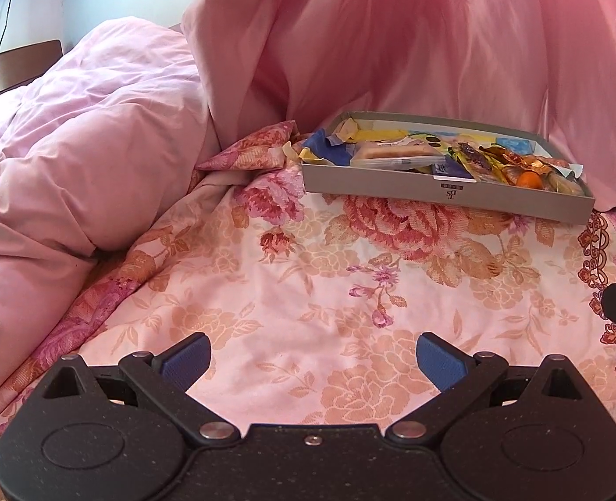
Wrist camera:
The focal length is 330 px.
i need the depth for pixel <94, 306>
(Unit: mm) 310
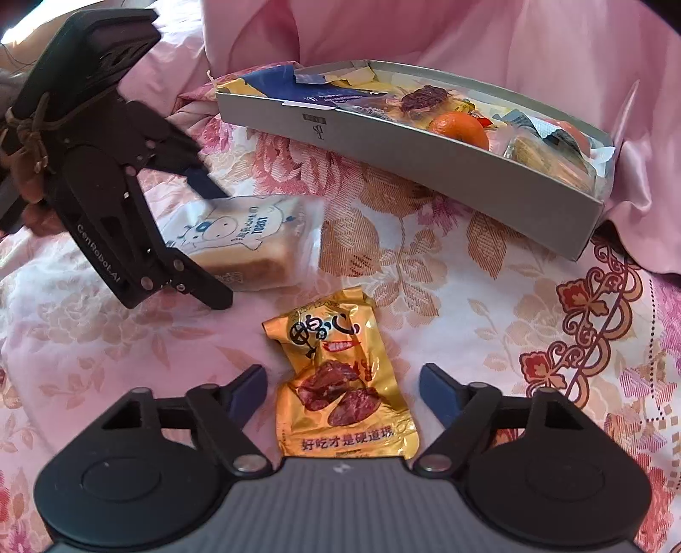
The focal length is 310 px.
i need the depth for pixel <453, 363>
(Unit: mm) 161
